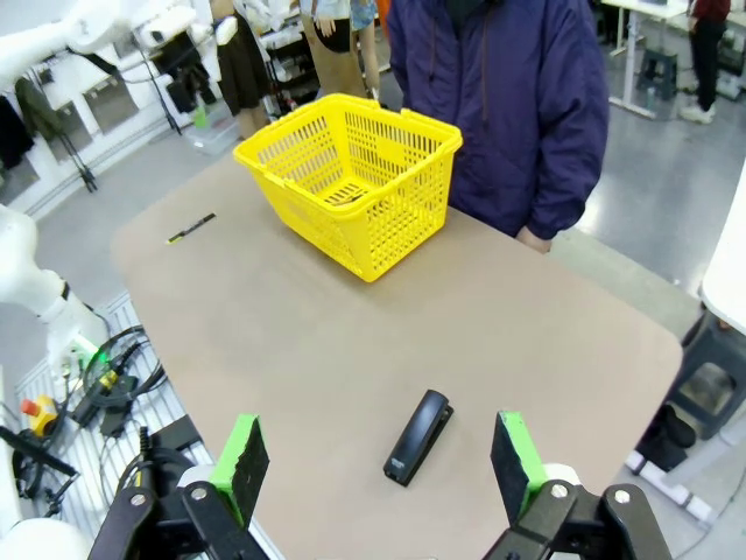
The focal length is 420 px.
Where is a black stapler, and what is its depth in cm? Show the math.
Pixel: (420, 435)
Edges: (391, 480), (443, 395)
Apparent size = √((443 - 391)² + (480 - 395)²) = 100 px
True size ≈ 11.8 cm
Distance from the camera = focal length × true size / apparent size = 420 × 11.8 / 100 = 49.6 cm
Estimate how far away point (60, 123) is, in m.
3.081
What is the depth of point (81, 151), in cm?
338.9
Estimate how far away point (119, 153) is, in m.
3.703
